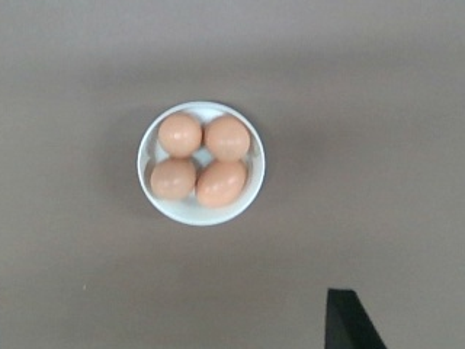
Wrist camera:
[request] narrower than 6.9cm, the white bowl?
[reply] Nope.
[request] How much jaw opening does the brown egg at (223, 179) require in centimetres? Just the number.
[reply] 4.5
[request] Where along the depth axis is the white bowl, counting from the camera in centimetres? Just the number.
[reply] 54.0
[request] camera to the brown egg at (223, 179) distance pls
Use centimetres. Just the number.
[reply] 52.5
